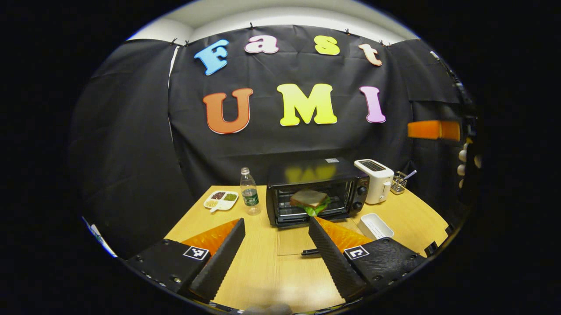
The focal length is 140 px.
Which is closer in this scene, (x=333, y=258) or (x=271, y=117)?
(x=333, y=258)

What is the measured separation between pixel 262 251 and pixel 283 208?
0.652 ft

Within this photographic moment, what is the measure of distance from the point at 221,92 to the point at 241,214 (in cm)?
77.1

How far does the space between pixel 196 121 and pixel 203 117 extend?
53 millimetres

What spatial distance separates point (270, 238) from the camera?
0.394 meters

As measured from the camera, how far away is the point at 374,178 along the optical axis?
0.445 meters

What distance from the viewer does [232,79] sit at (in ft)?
2.251

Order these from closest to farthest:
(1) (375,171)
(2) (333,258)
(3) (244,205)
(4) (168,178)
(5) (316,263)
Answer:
(2) (333,258), (5) (316,263), (1) (375,171), (3) (244,205), (4) (168,178)

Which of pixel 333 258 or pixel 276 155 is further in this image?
pixel 276 155

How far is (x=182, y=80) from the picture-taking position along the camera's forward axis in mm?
626

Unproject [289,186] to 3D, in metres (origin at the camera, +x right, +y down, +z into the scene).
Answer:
(0.029, 0.082, 0.388)

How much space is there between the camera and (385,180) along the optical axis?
0.427 metres

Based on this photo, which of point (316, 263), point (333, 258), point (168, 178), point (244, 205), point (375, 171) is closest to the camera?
point (333, 258)

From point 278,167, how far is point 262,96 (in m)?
0.500

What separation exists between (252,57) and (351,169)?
91.9 centimetres

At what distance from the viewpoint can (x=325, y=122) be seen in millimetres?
768

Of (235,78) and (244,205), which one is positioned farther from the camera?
(235,78)

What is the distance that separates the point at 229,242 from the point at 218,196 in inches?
23.46

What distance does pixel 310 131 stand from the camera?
779mm

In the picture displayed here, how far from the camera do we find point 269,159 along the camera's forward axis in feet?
2.640

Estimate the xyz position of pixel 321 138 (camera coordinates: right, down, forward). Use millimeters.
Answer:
(254, -155, 785)

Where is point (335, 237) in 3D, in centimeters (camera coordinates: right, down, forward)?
(4.9, 7.6, 9.7)

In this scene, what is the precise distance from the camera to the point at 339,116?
2.503 feet
